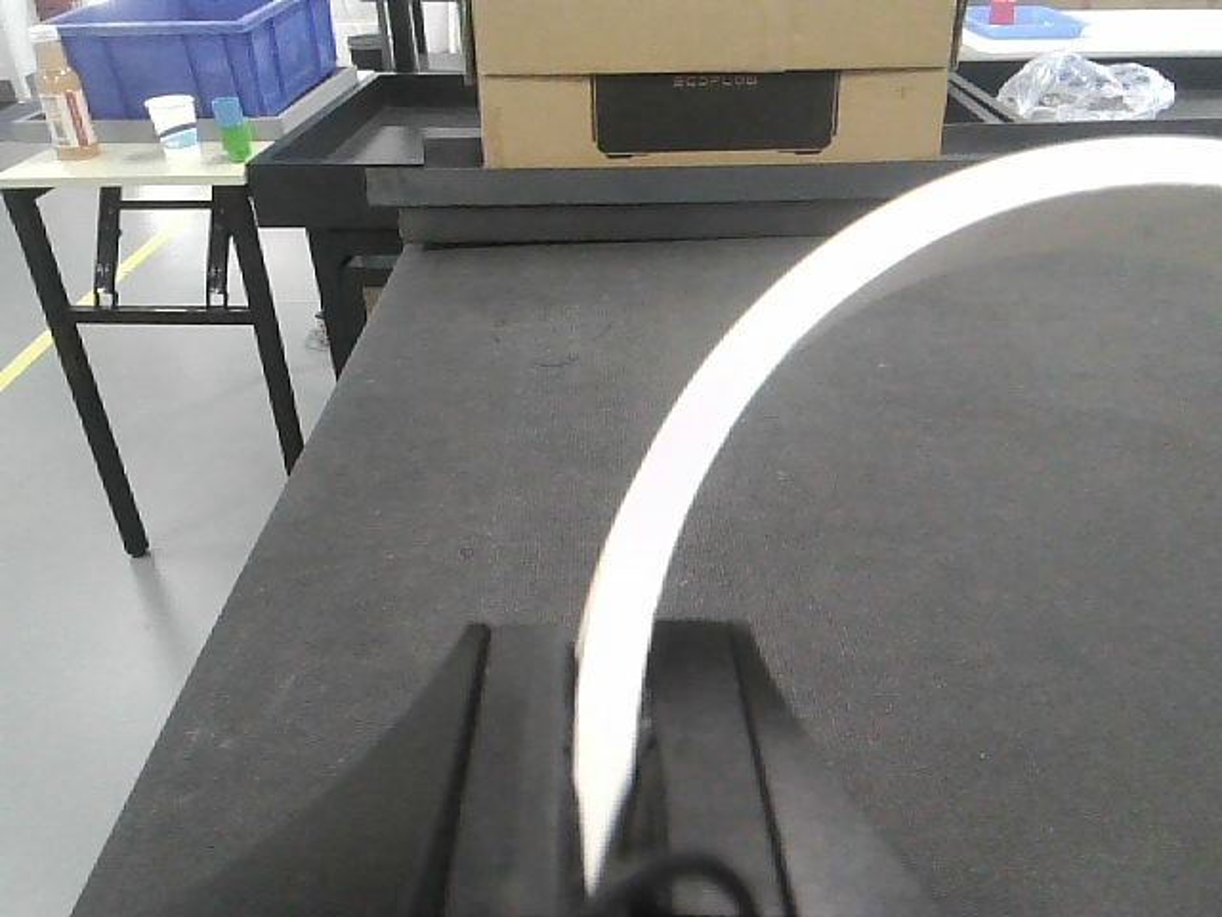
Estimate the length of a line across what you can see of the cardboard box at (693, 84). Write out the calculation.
True size ≈ 46.1 cm
Opposite edges: (480, 84), (944, 84)
Size in pixels = 944 - 480 = 464 px
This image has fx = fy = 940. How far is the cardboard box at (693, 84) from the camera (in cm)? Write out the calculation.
Depth = focal length * true size / size in pixels = 940 * 46.1 / 464 = 93.4 cm
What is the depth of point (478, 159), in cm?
121.0
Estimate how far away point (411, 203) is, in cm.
97.9
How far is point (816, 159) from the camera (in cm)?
97.6
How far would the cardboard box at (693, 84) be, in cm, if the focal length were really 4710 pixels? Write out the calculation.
Depth = focal length * true size / size in pixels = 4710 * 46.1 / 464 = 468.0 cm
